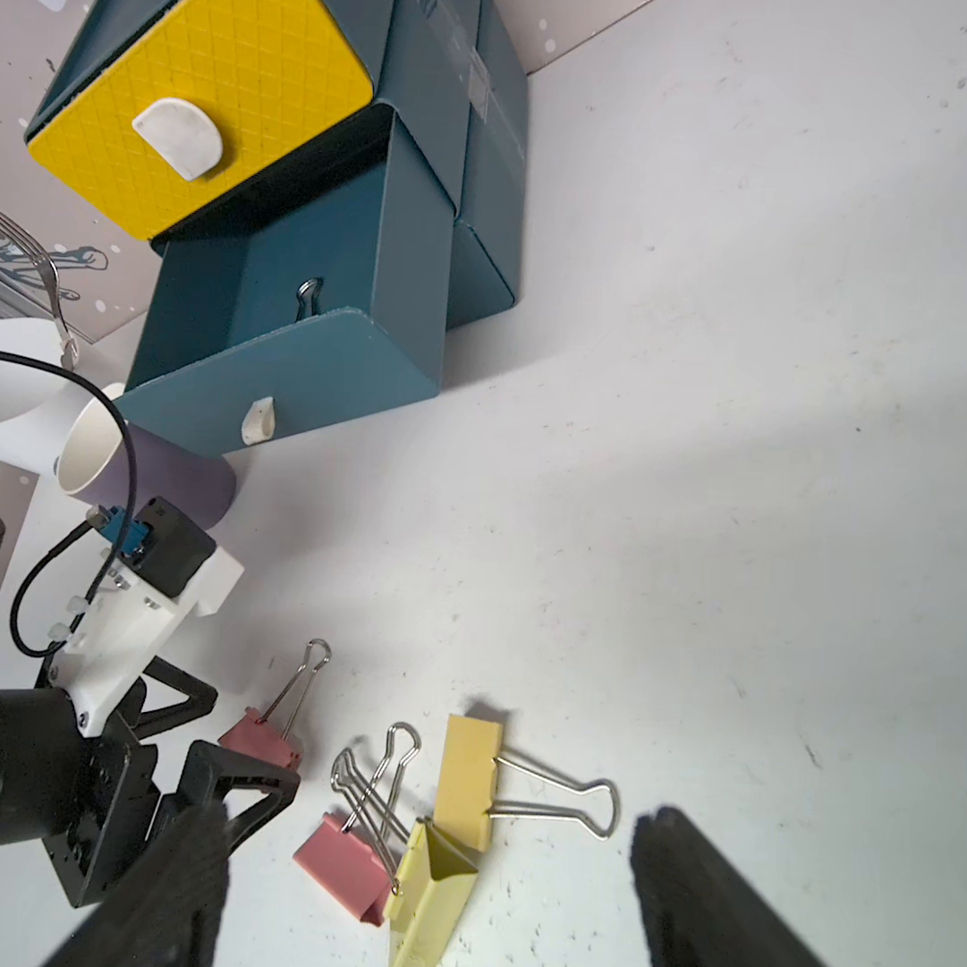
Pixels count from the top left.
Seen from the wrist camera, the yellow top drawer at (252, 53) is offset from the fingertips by 3 in to the left.
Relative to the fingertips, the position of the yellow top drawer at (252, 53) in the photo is higher.
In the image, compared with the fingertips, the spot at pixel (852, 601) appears higher.
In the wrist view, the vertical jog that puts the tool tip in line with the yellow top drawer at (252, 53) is 5 in up.
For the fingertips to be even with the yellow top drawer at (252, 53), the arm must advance 10 in.
